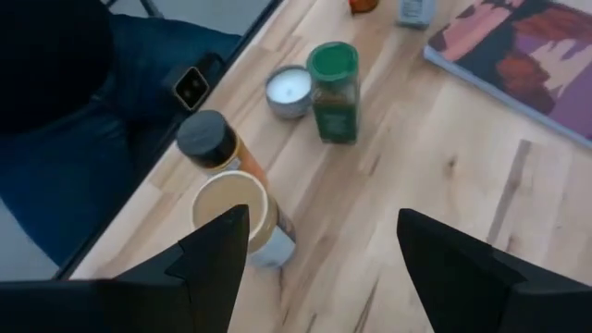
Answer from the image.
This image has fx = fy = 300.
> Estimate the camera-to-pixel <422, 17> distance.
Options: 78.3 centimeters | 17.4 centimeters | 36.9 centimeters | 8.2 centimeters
36.9 centimeters
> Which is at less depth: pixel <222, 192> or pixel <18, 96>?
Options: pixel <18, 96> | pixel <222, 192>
pixel <222, 192>
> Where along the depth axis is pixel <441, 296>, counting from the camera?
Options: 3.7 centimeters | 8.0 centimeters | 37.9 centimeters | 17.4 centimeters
8.0 centimeters
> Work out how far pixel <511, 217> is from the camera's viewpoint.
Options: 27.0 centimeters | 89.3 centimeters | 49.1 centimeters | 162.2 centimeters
27.0 centimeters
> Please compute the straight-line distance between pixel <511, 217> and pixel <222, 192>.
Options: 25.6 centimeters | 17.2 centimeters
25.6 centimeters
